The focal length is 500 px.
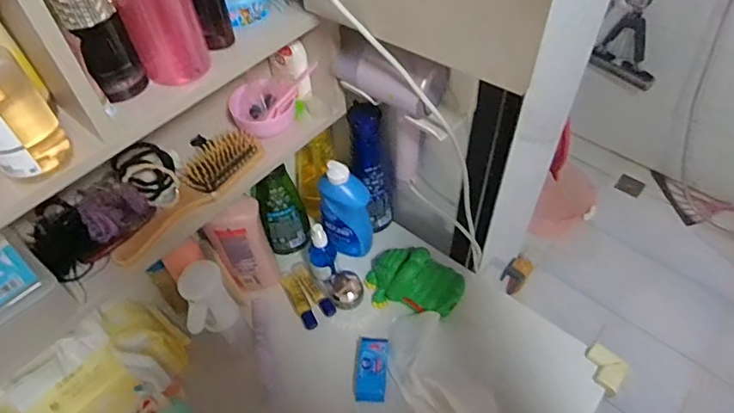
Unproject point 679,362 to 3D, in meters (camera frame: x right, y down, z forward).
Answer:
(0.821, 0.410, 1.320)

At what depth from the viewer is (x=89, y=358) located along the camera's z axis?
62.4cm

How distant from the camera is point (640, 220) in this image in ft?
5.487

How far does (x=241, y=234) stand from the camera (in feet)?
2.235

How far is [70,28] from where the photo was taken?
16.25 inches

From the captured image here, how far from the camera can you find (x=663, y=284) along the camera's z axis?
62.08 inches

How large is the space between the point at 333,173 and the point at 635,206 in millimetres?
1371

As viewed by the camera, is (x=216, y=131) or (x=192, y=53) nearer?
(x=192, y=53)

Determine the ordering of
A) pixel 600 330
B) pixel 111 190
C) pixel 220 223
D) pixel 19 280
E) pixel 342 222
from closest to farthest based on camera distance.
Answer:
pixel 19 280, pixel 111 190, pixel 220 223, pixel 342 222, pixel 600 330

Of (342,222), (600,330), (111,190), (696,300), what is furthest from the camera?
(696,300)

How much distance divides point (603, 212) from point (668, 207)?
23.7cm

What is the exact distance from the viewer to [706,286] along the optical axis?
5.101 ft

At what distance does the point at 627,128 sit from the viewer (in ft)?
5.980

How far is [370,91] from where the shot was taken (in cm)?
60.9

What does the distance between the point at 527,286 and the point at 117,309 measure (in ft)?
3.545

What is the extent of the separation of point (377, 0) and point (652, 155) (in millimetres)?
1668

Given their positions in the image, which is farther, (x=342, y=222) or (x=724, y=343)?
(x=724, y=343)

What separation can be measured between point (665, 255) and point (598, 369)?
1.133 meters

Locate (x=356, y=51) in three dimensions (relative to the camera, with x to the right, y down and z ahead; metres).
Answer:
(-0.013, -0.182, 0.591)

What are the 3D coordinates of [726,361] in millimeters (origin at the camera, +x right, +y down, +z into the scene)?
(1033, 445, 1443)

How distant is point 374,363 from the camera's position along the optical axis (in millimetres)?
693

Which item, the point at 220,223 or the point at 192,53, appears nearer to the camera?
the point at 192,53

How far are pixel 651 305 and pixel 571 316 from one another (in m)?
0.371
